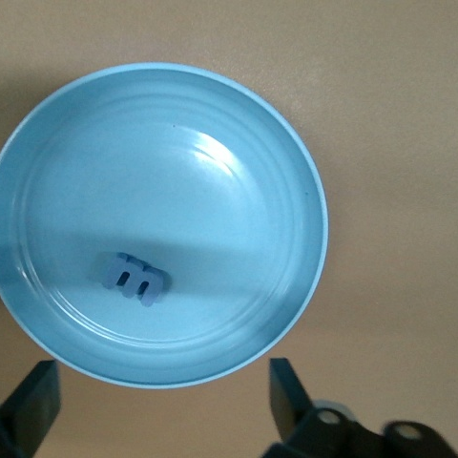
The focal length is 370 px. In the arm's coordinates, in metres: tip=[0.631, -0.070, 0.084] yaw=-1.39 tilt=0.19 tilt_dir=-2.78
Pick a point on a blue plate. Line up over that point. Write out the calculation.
Blue plate: at (160, 169)
Spot straight below the gripper: (166, 284)
Error right in the picture ≈ -0.002 m
Error up in the picture ≈ 0.075 m
Picture right, in the arm's axes = (cos(yaw), sin(yaw)) = (cos(-1.39), sin(-1.39)) = (0.180, -0.984)
Picture up, in the arm's axes = (-sin(yaw), cos(yaw)) = (0.984, 0.180)
Move = error right · picture right + error up · picture up = -0.002 · (0.180, -0.984) + 0.075 · (0.984, 0.180) = (0.073, 0.015) m
Target = tip + move = (0.631, -0.070) + (0.073, 0.015) = (0.704, -0.055) m
Length of the move = √(0.073² + 0.015²) = 0.075 m
Lined up to begin with (within 0.02 m)? 0.075 ≥ 0.02, so no
